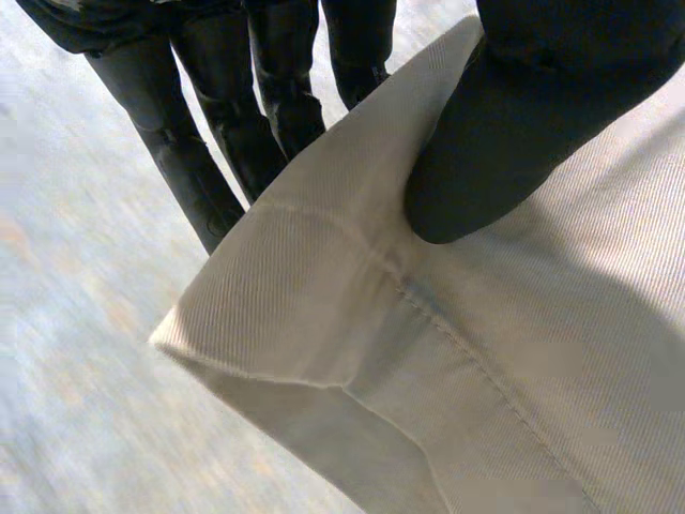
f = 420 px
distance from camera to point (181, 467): 470 millimeters
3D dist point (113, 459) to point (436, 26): 716 millimeters
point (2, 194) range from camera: 499 millimeters
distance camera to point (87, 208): 509 millimeters
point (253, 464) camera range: 481 millimeters
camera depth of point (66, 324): 482 millimeters
